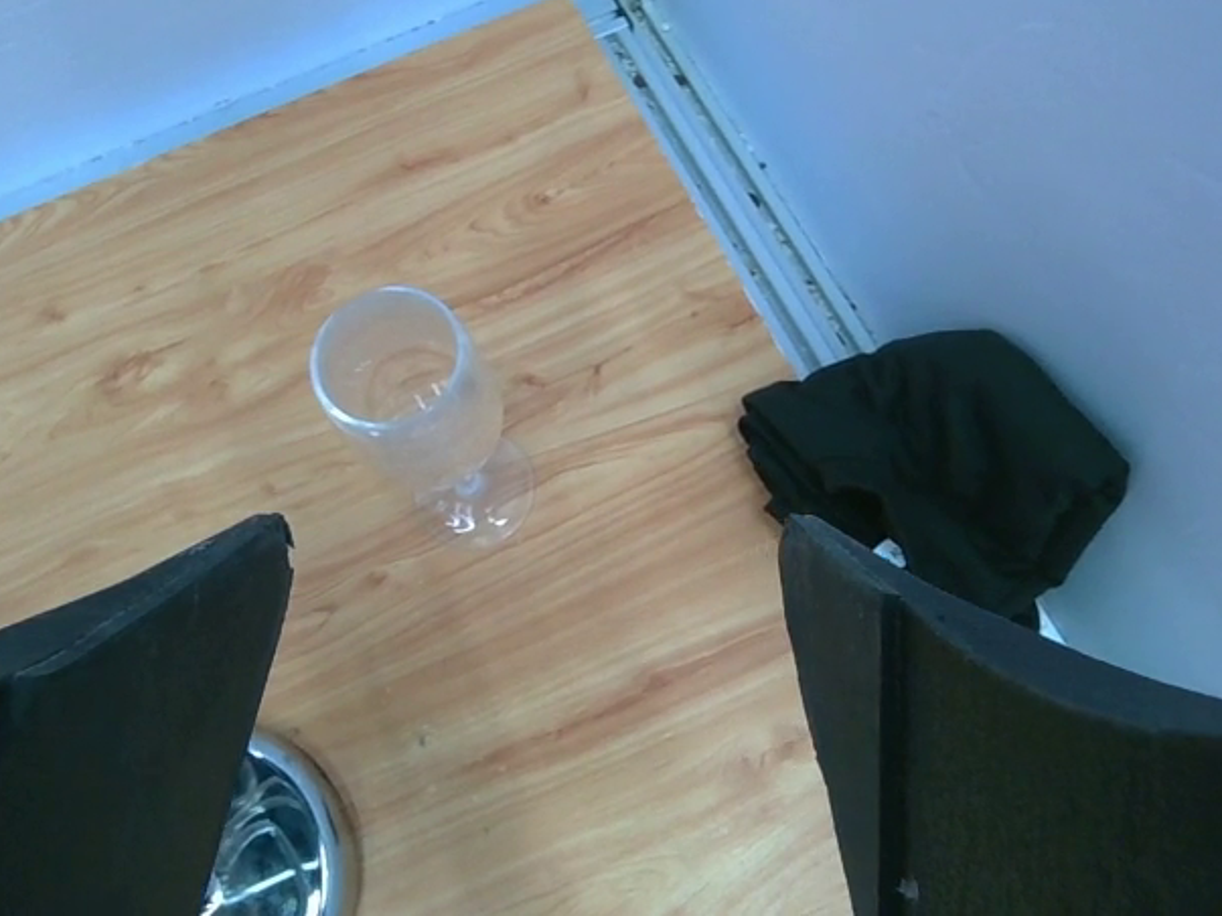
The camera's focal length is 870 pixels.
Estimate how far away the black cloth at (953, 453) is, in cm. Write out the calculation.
True size: about 16.0 cm
Endpoints: (784, 381), (1105, 519)
Size in pixels = sqrt((1105 - 784)^2 + (519 - 381)^2) = 349 px
Depth = focal length * true size / size in pixels = 870 * 16.0 / 349 = 39.9 cm
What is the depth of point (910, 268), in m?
0.475
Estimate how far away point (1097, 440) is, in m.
0.371
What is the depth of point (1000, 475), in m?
0.388
